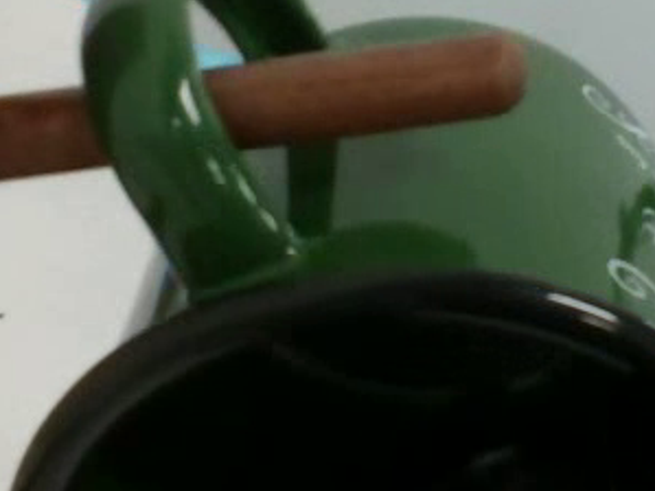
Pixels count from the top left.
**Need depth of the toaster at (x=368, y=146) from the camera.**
not in view

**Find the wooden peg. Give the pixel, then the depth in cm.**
(x=366, y=88), 13.5 cm

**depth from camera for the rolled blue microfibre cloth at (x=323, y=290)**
not found

